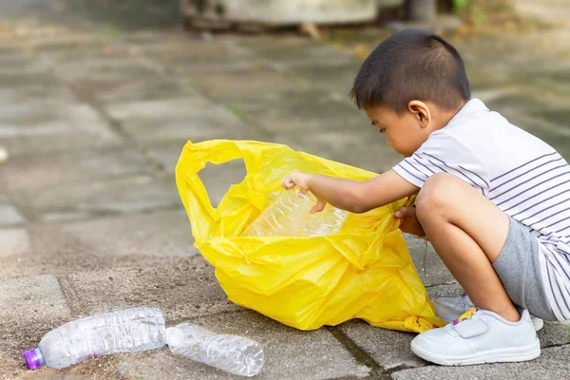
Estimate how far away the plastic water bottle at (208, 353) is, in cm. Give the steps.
Opposite edges: (164, 336), (264, 362)
Physical span ≈ 29.2 cm
Span in the image = sqrt((264 - 164)^2 + (362 - 336)^2) = 103 px
Focal length ≈ 840 px
Distance from the camera = focal length * physical span / span in the image = 840 * 29.2 / 103 = 238.1 cm
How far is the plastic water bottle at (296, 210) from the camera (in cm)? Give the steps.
Opposite edges: (243, 235), (348, 214)
Physical span ≈ 35.5 cm
Span in the image = sqrt((348 - 243)^2 + (235 - 214)^2) = 107 px
Distance from the camera = focal length * physical span / span in the image = 840 * 35.5 / 107 = 278.7 cm
